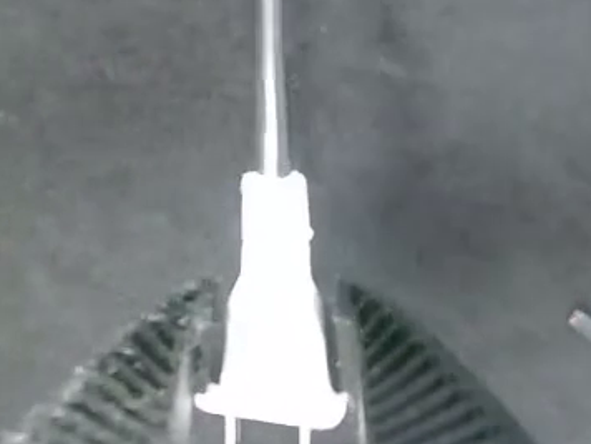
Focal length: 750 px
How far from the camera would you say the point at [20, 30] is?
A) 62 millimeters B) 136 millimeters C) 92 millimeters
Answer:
B
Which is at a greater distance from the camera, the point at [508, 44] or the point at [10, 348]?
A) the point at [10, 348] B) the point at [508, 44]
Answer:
A
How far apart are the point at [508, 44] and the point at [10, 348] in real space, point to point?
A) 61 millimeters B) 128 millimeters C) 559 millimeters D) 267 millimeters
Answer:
B
